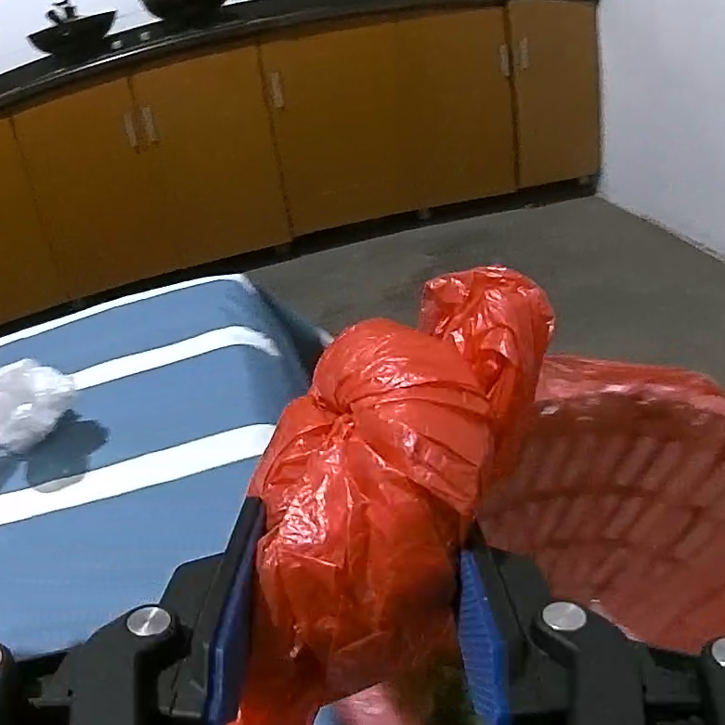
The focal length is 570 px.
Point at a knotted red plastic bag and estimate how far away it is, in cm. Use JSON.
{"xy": [376, 470], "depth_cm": 9.7}
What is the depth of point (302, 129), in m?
1.62
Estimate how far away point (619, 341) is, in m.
1.23
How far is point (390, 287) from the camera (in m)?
1.59
